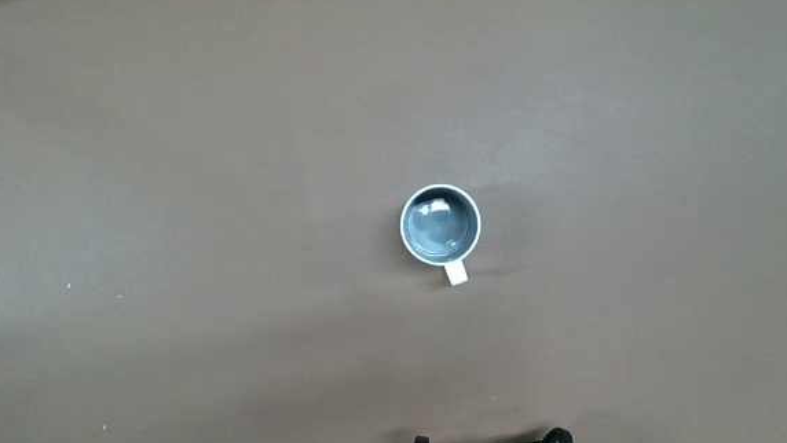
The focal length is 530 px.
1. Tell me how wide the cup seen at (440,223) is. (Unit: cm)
9.2 cm wide.
